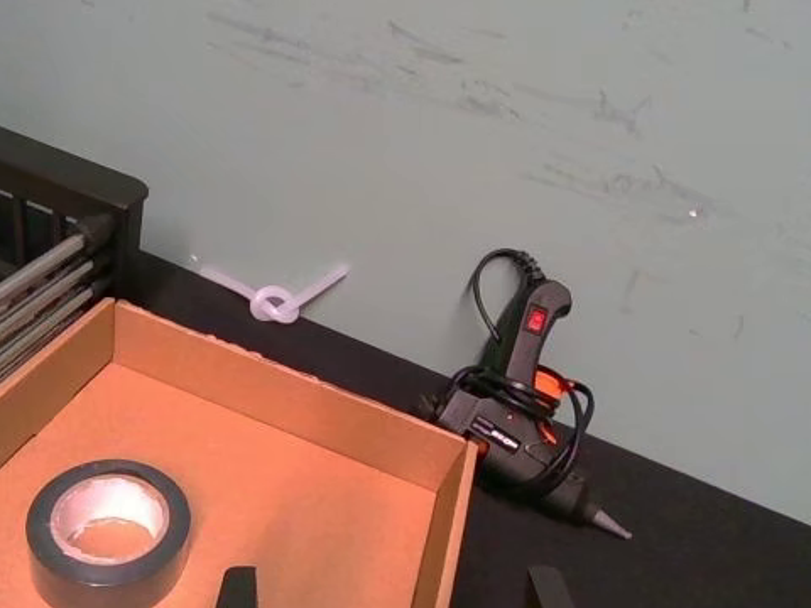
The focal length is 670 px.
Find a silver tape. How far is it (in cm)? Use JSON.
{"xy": [80, 583], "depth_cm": 23.1}
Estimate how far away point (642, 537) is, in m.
0.364
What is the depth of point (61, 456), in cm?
30.2
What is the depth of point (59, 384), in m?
0.311
